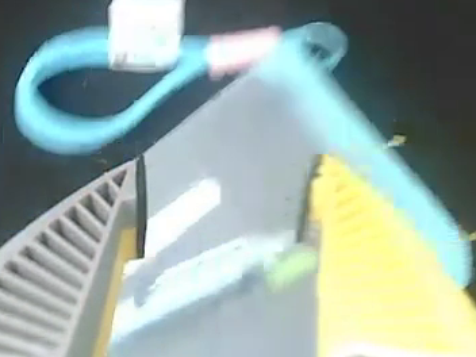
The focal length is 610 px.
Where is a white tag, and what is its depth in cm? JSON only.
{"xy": [148, 29], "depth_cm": 29.6}
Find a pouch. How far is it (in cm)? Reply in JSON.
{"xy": [221, 277], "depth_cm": 26.1}
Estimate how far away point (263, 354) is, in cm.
25.2
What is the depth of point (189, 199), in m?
0.272
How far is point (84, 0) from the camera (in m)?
0.301
